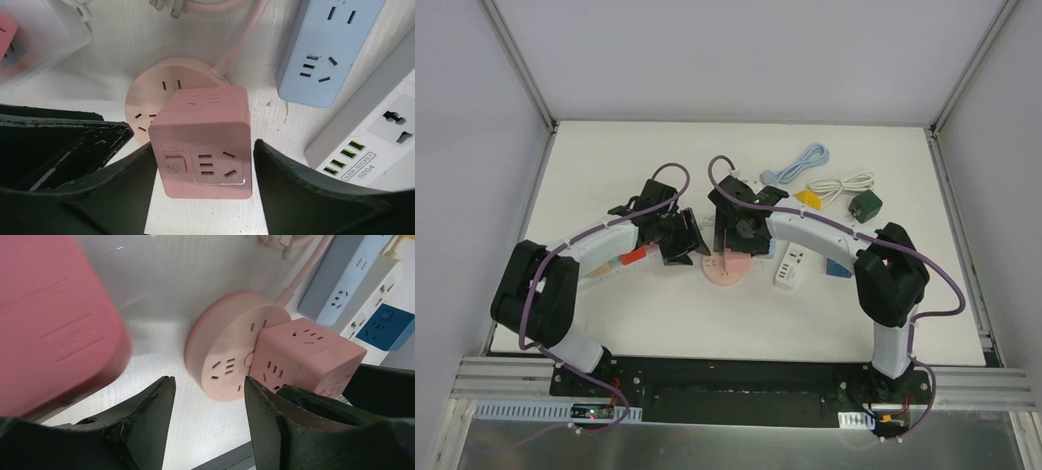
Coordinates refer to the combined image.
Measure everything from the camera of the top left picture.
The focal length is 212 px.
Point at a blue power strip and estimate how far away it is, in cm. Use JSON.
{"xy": [318, 49], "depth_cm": 14.4}
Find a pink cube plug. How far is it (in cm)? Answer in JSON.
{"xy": [205, 117], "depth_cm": 11.8}
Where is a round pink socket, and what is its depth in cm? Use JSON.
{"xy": [147, 93], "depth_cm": 17.8}
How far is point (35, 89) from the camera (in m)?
0.226
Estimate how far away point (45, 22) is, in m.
0.159
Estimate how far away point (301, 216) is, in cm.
7.7
